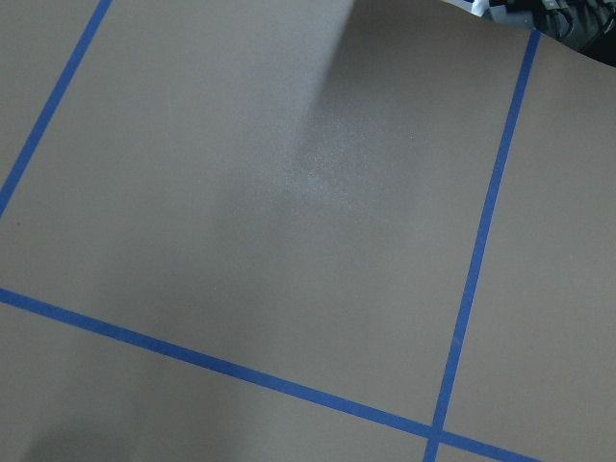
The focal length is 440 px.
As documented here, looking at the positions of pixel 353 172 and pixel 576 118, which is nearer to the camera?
pixel 353 172

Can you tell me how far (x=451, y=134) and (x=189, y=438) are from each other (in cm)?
35.3

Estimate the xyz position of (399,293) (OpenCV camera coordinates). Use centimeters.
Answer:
(8.0, 5.6, 38.9)

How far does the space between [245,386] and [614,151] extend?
419 millimetres

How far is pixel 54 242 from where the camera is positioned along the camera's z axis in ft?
1.196

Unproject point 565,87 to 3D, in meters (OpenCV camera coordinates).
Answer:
(0.261, -0.145, 0.449)

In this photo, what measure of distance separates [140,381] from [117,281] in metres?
0.082

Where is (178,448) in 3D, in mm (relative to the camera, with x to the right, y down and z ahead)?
(-101, 171, 346)

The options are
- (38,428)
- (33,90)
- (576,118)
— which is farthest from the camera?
(576,118)

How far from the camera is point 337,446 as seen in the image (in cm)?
35.9

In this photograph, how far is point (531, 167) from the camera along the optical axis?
1.402 feet

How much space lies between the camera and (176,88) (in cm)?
40.3

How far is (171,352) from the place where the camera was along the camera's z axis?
359 millimetres

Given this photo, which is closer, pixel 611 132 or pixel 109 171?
pixel 109 171

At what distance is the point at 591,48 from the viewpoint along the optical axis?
495 mm

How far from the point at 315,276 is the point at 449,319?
12.4cm

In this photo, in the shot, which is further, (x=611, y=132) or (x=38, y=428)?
(x=611, y=132)

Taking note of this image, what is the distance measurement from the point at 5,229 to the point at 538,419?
0.476m

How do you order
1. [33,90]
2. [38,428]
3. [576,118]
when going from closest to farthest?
[38,428] < [33,90] < [576,118]

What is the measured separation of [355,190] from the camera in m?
0.403

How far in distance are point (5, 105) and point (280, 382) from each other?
1.096ft

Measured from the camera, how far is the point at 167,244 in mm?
375

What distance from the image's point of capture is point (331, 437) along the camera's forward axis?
360 mm
